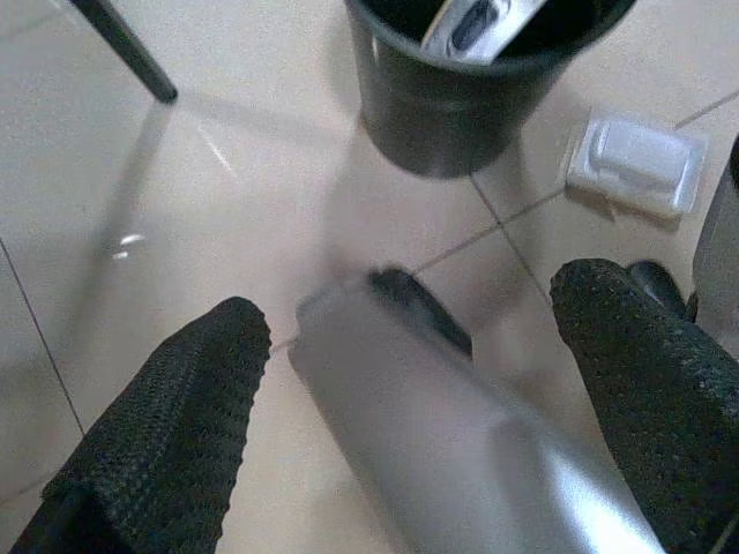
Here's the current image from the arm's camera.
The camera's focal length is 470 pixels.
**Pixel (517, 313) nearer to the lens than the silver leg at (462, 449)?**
no

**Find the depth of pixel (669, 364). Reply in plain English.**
Close to 6.7 cm.

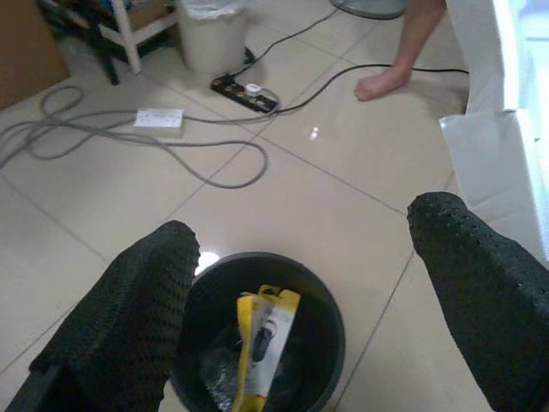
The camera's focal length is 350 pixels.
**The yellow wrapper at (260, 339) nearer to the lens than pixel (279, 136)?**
yes

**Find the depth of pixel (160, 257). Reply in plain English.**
Close to 7.8 cm.

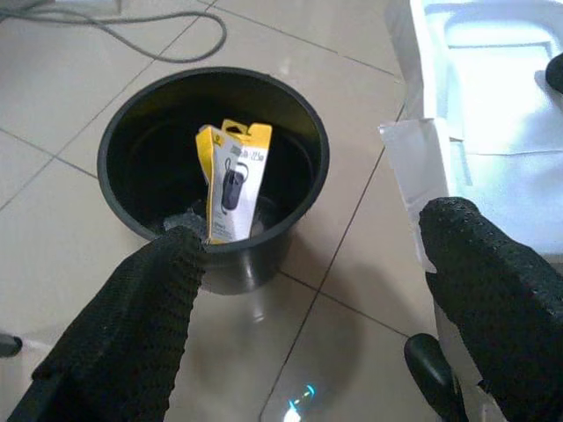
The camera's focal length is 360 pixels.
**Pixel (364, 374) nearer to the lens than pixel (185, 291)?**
no

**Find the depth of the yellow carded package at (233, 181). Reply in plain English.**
Close to 50.3 cm.

